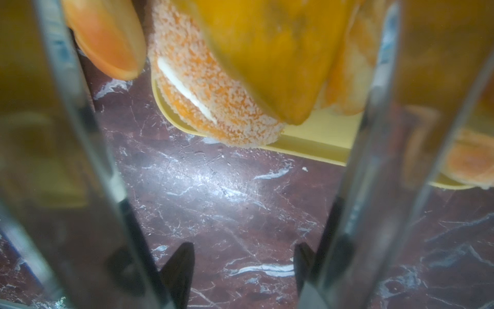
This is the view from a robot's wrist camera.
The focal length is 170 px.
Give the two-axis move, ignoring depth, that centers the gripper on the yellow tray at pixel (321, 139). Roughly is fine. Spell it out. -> Right by six centimetres, up by three centimetres.
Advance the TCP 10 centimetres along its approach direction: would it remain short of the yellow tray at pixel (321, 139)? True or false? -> False.
